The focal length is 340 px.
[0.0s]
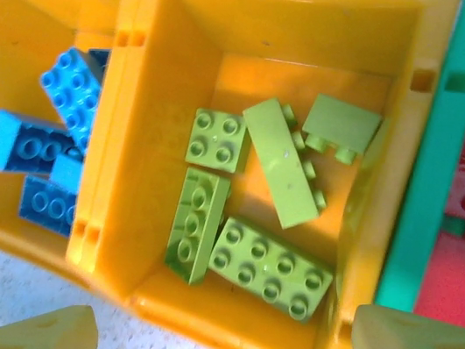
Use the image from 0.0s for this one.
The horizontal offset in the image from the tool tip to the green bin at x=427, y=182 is 66 mm to the right.
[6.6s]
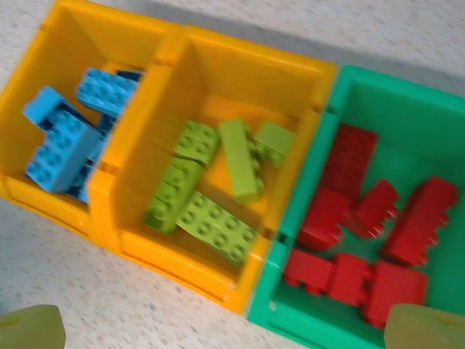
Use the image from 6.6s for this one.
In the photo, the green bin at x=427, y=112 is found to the right of the gripper.
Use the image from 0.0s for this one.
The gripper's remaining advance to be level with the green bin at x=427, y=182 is 32 mm.
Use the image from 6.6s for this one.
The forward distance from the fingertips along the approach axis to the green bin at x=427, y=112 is 152 mm.
